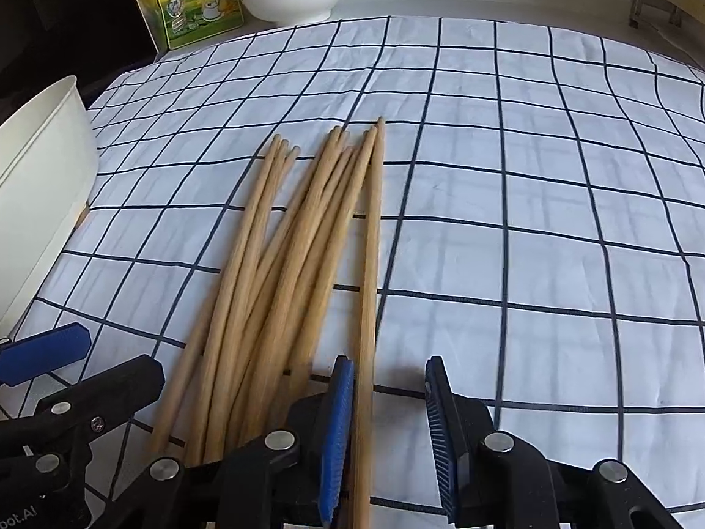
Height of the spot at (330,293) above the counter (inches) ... 0.0
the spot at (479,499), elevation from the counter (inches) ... 1.7
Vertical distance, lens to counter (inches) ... 4.9
